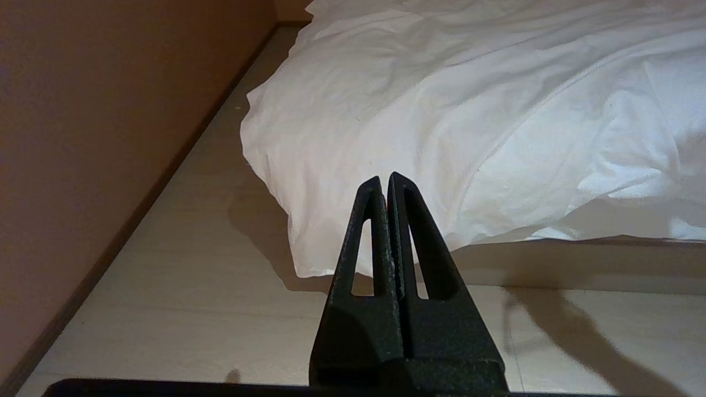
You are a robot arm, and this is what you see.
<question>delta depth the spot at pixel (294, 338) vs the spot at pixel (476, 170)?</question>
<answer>0.348 m.</answer>
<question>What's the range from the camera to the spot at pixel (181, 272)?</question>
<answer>1.097 m.</answer>
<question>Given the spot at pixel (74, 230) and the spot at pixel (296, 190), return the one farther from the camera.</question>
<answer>The spot at pixel (74, 230).</answer>
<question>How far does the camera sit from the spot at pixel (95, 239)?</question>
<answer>1.088 m.</answer>
